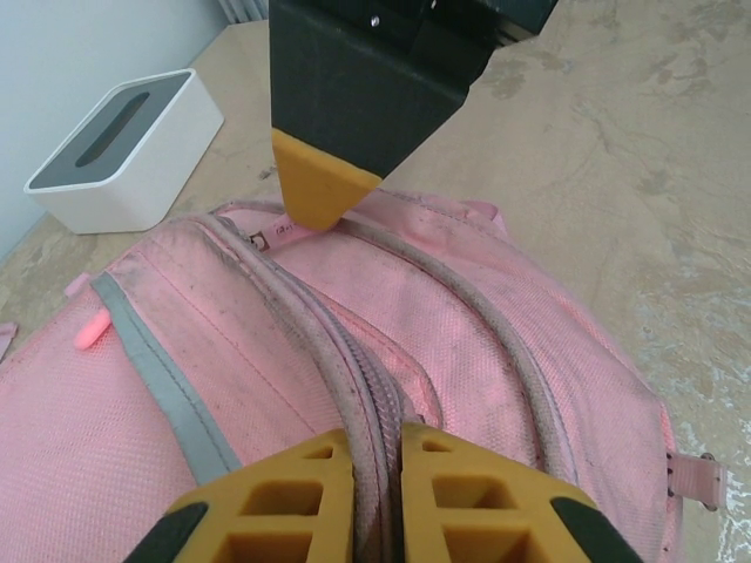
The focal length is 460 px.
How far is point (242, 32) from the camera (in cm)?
68.8
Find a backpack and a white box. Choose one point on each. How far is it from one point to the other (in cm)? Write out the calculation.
Backpack: pixel (181, 357), depth ≈ 15.4 cm
White box: pixel (113, 178), depth ≈ 38.9 cm
Gap in the image plane ≈ 19.2 cm
Depth gap = 38.9 - 15.4 = 23.5 cm
Straight-line distance = sqrt(gap in the image plane^2 + depth gap^2) = sqrt(19.2^2 + 23.5^2) = 30.3 cm
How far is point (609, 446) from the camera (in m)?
0.117
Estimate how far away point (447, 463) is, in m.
0.074
